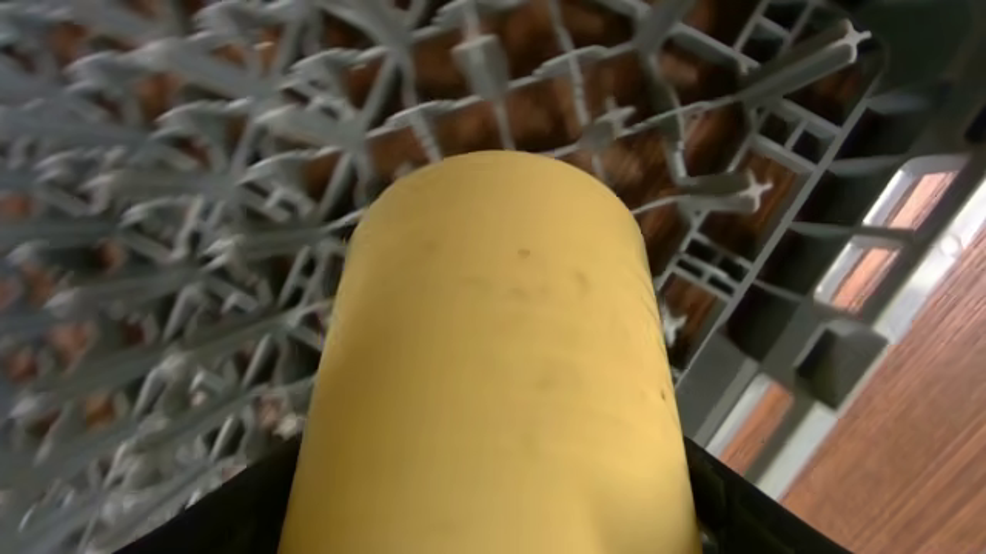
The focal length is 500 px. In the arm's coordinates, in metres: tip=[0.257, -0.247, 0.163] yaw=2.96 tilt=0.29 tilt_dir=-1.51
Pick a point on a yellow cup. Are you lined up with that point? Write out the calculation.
Yellow cup: at (493, 339)
Going straight down, the gripper lands at: (513, 300)
Offset right in the picture ≈ 0.003 m
Offset up in the picture ≈ 0.029 m, after correcting for the viewing angle (in raw pixels, the point is below the landing spot)
Picture right, in the arm's axes = (cos(yaw), sin(yaw)) = (cos(2.96), sin(2.96)) = (-0.984, 0.181)
Picture up, in the arm's axes = (-sin(yaw), cos(yaw)) = (-0.181, -0.984)
Move = offset right · picture right + offset up · picture up = 0.003 · (-0.984, 0.181) + 0.029 · (-0.181, -0.984) = (-0.008, -0.028) m
Target = tip + move = (0.257, -0.247) + (-0.008, -0.028) = (0.249, -0.275) m
Length of the move = √((-0.008)² + (-0.028)²) = 0.029 m
Lined up (within 0.02 m)? 0.029 ≥ 0.02, so no
